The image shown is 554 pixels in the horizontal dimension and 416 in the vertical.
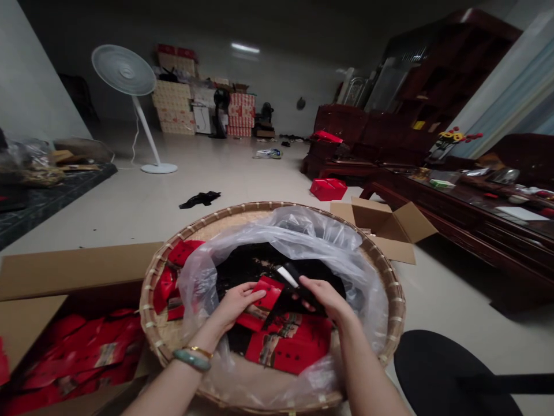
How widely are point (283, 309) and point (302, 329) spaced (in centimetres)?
6.4

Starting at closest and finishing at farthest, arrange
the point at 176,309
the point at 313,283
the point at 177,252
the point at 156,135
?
the point at 313,283 → the point at 176,309 → the point at 177,252 → the point at 156,135

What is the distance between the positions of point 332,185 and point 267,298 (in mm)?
1636

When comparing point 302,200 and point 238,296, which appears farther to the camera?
point 302,200

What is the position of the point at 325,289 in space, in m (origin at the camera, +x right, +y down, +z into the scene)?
(0.106, 0.231, 0.382)

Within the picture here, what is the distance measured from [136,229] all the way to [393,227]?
1767 mm

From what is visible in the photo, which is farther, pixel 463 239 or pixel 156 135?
pixel 156 135

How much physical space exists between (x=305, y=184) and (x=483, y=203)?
1608mm

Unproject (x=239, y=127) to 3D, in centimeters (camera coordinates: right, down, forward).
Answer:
(-93.8, -271.1, 460.6)

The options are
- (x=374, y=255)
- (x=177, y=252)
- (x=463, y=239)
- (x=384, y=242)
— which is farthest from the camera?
(x=463, y=239)

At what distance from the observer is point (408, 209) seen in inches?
42.81

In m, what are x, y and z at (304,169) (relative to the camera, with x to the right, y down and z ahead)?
(0.393, -0.697, 2.463)

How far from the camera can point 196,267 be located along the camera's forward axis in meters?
0.38

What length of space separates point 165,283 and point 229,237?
0.674 feet

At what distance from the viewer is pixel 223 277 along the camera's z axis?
0.50 m

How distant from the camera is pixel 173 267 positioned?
0.50 metres

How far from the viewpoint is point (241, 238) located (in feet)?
1.47

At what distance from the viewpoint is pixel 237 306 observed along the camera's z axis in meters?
0.36

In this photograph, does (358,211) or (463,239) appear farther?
(358,211)

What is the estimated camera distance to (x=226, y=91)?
376.3 centimetres

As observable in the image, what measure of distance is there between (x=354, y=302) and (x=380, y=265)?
19.0 cm

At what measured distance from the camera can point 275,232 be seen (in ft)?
1.53

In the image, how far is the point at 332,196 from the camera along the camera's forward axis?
183.6cm
